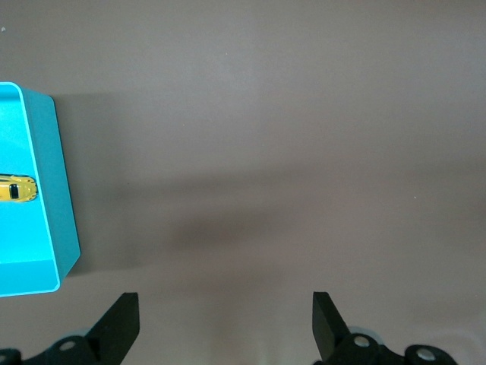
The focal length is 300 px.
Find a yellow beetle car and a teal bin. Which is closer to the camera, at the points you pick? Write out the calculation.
Yellow beetle car: pixel (17, 188), depth ≈ 49.4 cm
Teal bin: pixel (39, 245), depth ≈ 55.6 cm
Depths: 49.4 < 55.6
Closer to the camera: yellow beetle car
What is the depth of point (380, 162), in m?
0.588
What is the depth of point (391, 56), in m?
0.542
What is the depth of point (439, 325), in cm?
70.1
